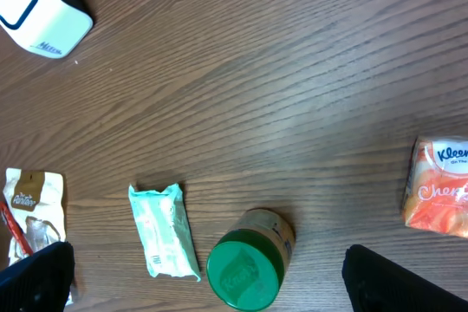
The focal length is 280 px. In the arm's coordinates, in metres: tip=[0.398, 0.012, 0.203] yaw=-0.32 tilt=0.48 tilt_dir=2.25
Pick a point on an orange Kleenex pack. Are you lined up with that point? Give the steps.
Orange Kleenex pack: at (447, 198)
Spot straight below the gripper: (295, 155)
Gap right in the image ~ 0.118 m
Gap up in the image ~ -0.019 m
Image right, in the arm's axes = (cos(yaw), sin(yaw)) = (cos(-0.32), sin(-0.32)) = (0.949, -0.315)
Image up, in the arm's axes = (-sin(yaw), cos(yaw)) = (0.315, 0.949)
Move = gap right * image right + gap up * image up = 0.118 * (0.949, -0.315) + (-0.019) * (0.315, 0.949) = (0.106, -0.055) m
New position = tip + move = (0.398, 0.012) + (0.106, -0.055) = (0.504, -0.043) m
Length of the move = sqrt(0.106**2 + (-0.055)**2) = 0.119 m
Lined up (within 0.02 m)? 0.119 >= 0.02, so no
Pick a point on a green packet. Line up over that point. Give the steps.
Green packet: at (158, 207)
Spot straight below the gripper: (295, 155)
Gap right in the image ~ -0.151 m
Gap up in the image ~ -0.070 m
Image right, in the arm's axes = (cos(yaw), sin(yaw)) = (cos(-0.32), sin(-0.32)) = (0.949, -0.315)
Image up, in the arm's axes = (-sin(yaw), cos(yaw)) = (0.315, 0.949)
Move = gap right * image right + gap up * image up = -0.151 * (0.949, -0.315) + (-0.070) * (0.315, 0.949) = (-0.165, -0.019) m
New position = tip + move = (0.398, 0.012) + (-0.165, -0.019) = (0.233, -0.007) m
Length of the move = sqrt((-0.165)**2 + (-0.019)**2) = 0.166 m
Lined up to begin with (within 0.02 m)? 0.166 >= 0.02, so no
